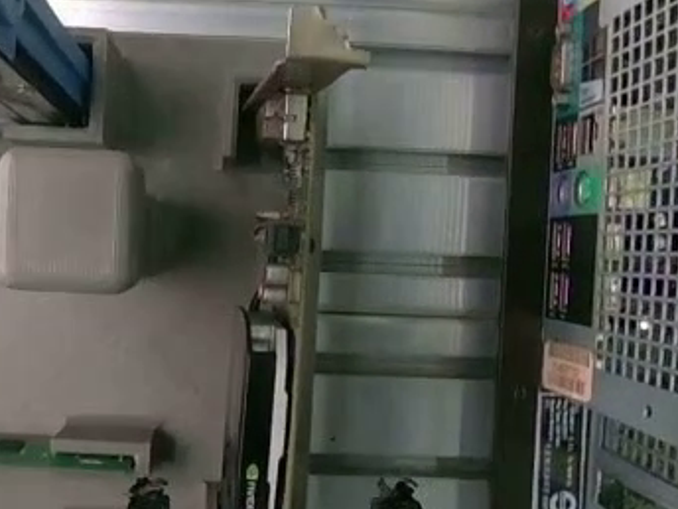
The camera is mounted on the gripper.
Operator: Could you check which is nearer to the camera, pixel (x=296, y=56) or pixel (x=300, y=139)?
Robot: pixel (x=296, y=56)
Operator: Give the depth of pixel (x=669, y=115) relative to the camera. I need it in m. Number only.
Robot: 0.229
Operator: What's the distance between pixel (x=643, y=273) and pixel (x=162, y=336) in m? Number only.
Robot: 0.167
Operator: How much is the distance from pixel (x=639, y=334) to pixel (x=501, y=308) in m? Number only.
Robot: 0.070
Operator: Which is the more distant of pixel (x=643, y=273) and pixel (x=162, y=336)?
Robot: pixel (x=162, y=336)
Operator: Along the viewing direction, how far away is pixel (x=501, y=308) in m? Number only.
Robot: 0.299
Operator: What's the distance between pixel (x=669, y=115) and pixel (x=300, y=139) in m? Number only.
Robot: 0.102
